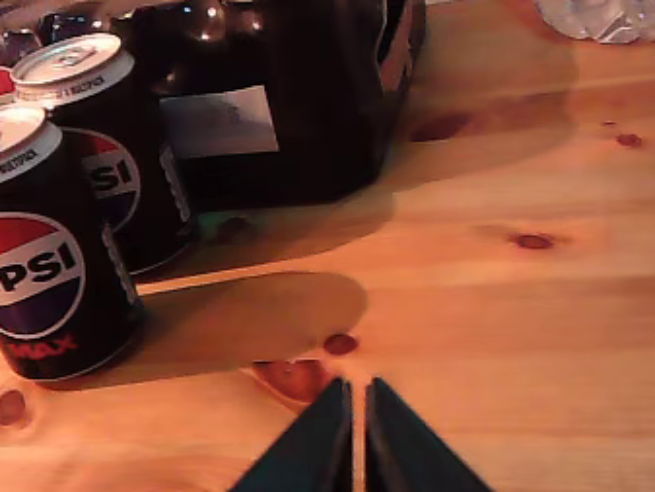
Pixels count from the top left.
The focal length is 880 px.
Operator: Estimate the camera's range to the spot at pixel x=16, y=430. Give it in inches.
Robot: 15.2 in.
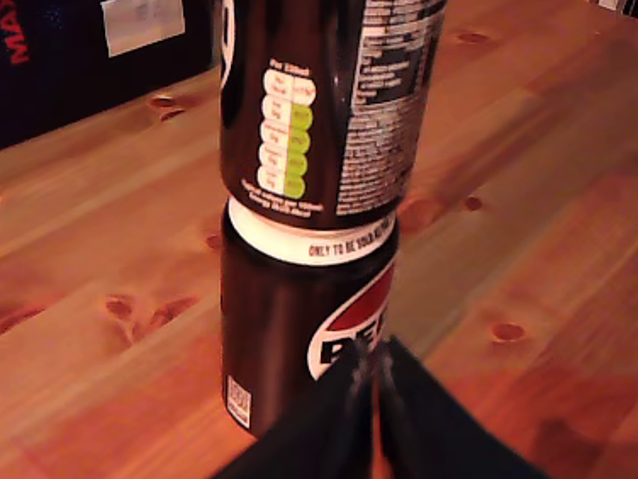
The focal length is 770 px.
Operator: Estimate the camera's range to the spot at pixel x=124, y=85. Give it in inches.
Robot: 19.9 in.
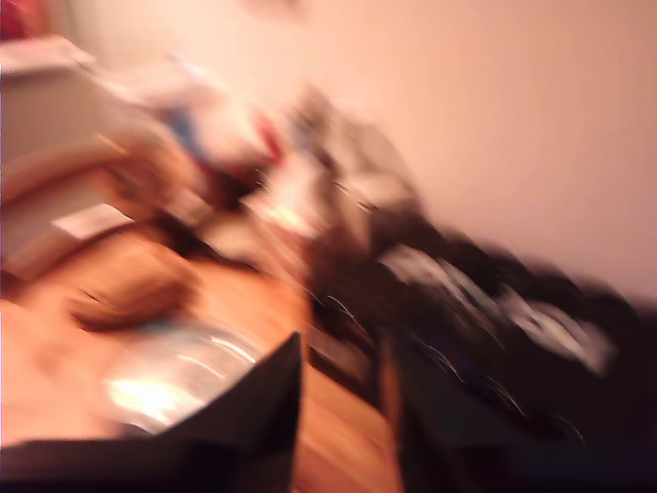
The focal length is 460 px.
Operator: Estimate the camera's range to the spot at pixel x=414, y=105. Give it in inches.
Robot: 26.6 in.
